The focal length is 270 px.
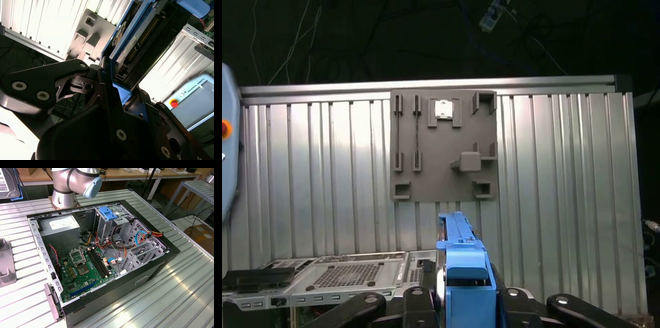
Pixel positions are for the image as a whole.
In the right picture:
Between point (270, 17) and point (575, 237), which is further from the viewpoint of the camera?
point (270, 17)

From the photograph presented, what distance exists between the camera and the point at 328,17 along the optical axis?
1370 millimetres

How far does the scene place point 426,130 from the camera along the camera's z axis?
1.722 ft

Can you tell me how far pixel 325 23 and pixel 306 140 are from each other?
113.6cm

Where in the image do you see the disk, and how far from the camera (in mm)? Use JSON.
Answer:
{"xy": [460, 262], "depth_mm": 119}

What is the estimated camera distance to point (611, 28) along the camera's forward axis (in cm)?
143.7

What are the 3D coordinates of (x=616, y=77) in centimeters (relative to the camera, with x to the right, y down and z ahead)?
(36.4, -18.8, 55.5)

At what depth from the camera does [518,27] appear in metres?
1.416

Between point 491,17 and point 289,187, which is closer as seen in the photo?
point 289,187

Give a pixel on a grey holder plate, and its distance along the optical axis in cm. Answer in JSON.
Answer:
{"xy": [444, 147], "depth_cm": 52.6}

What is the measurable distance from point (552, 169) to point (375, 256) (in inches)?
15.05

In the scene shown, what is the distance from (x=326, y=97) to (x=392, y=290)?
1.249ft

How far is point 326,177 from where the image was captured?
52.3 centimetres

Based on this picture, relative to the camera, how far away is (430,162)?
1.719 feet

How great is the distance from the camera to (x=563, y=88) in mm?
552

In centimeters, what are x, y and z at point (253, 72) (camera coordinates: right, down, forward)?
(-94.8, -48.1, 134.9)

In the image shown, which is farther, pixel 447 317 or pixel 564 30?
pixel 564 30

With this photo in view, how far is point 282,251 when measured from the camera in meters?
0.513

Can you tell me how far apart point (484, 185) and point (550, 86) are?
249mm
